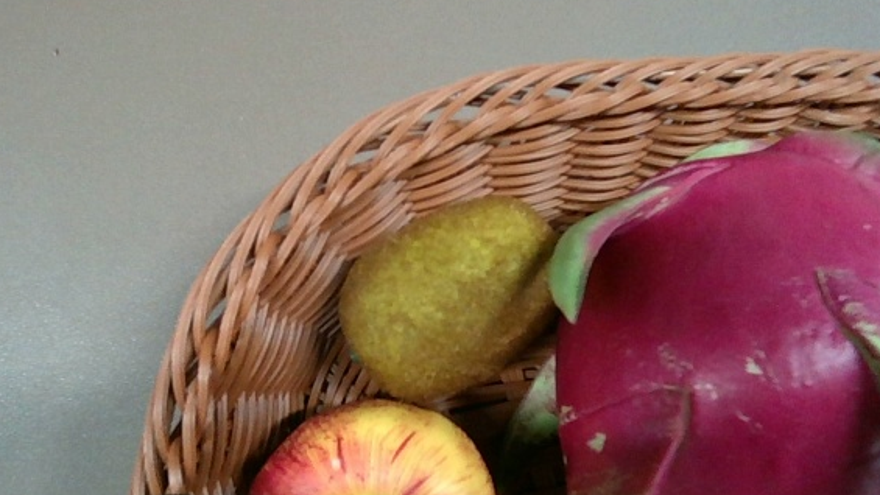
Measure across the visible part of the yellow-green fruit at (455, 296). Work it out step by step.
Real size ≈ 5.1 cm
Edges: (417, 220), (496, 378)
Size in the image = sqrt((496 - 417)^2 + (378 - 220)^2) = 177 px
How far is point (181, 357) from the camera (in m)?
0.148
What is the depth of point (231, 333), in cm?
14.8
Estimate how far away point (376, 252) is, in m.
0.168
